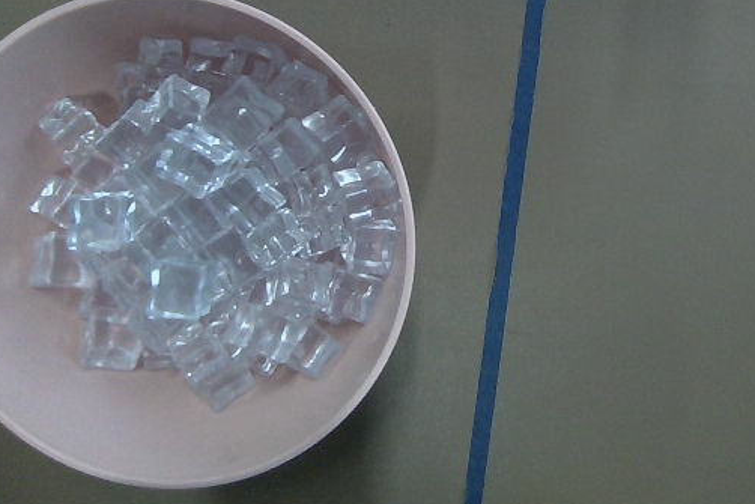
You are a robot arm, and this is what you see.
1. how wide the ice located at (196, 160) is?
about 3.3 cm
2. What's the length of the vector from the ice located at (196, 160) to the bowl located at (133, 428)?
about 12.6 cm
